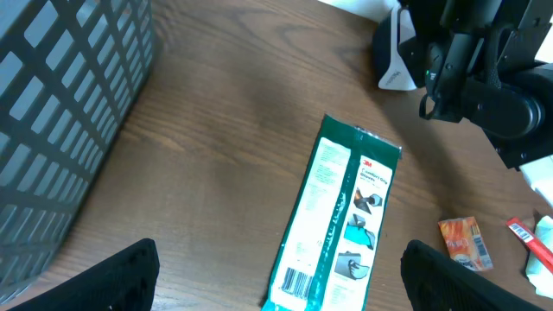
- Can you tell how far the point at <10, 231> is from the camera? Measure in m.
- I'd say 0.210m.
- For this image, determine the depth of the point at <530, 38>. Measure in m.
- I'd say 0.220m.
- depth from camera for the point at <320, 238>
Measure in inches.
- Around 15.4in.
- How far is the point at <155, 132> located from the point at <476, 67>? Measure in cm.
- The distance is about 37.2cm.
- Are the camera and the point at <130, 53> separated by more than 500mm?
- No
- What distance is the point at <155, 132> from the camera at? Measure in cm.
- It's about 38.6cm away.
